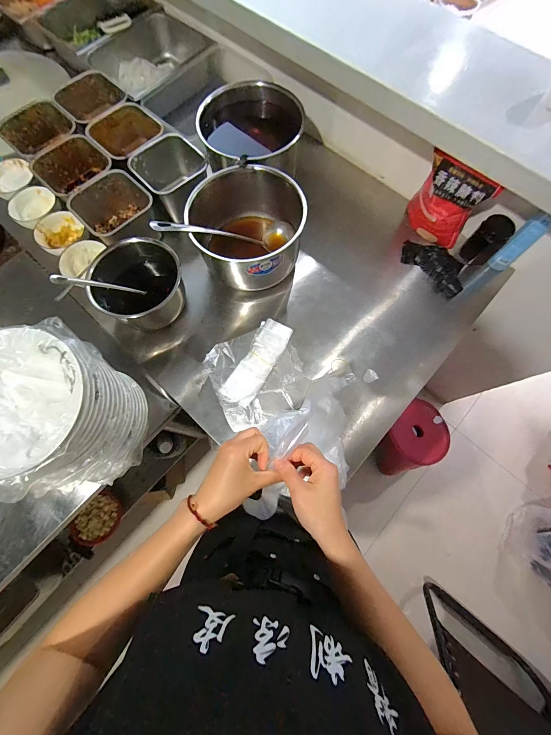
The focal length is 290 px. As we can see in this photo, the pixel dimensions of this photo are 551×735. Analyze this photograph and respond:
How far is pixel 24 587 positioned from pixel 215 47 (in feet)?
6.004

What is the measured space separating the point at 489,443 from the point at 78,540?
6.722 ft

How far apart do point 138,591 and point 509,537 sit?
1.796 m

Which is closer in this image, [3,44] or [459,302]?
[459,302]

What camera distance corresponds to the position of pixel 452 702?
0.286 metres

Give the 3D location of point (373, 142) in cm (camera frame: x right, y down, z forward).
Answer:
(29.0, -66.3, 85.8)

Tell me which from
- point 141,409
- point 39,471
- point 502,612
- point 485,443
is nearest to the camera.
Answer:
point 39,471

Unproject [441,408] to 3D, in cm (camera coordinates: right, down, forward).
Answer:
(86.3, 21.3, 151.5)

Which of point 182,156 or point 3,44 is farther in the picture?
point 3,44

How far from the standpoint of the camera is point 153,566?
339mm

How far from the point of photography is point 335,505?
13.80 inches

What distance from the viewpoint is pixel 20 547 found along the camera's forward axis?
570mm

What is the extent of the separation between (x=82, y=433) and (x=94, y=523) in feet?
3.158

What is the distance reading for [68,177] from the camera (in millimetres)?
814

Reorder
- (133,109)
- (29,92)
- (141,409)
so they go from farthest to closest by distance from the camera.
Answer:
(29,92) → (133,109) → (141,409)

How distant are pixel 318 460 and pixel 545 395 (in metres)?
1.847

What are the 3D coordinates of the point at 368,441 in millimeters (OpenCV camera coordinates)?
(201, 160, 629)

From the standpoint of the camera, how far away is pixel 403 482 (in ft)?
4.743

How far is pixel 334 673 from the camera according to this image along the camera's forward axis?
0.744ft

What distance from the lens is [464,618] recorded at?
1.319 m

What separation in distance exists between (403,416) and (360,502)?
0.488 meters

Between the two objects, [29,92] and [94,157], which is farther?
[29,92]

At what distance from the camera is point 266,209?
702mm
